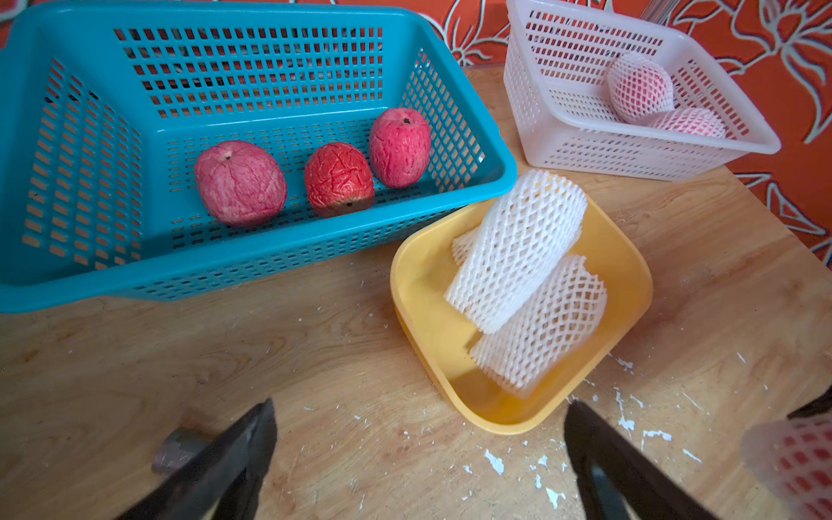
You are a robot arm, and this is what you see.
How far do I shift left or right to line up with the blue basket at column 131, row 83, in centimeters? Answer: left 27.9
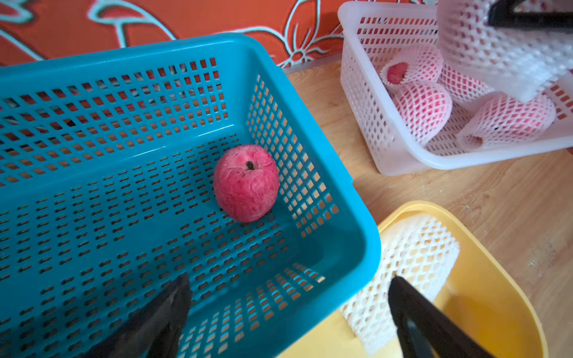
How far do I shift left or right to line up with the blue basket at column 120, row 124, in centimeters? Answer: left 18.9
